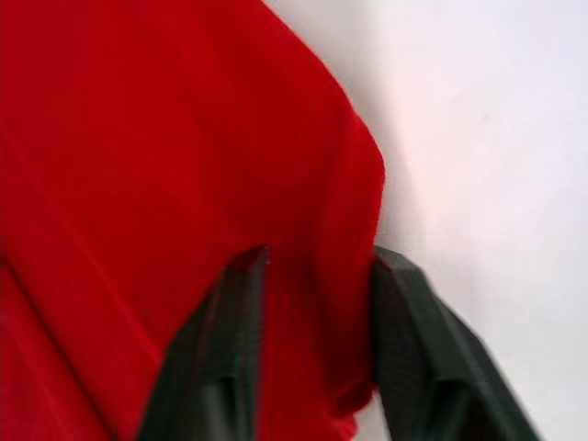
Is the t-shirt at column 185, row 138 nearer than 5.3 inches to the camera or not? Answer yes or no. yes
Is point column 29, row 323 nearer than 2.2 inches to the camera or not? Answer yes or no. no
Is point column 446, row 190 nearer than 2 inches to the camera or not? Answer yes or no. no
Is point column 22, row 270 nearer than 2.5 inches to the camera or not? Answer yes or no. no
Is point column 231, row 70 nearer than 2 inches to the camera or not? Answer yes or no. no
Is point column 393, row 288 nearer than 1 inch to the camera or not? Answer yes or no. no
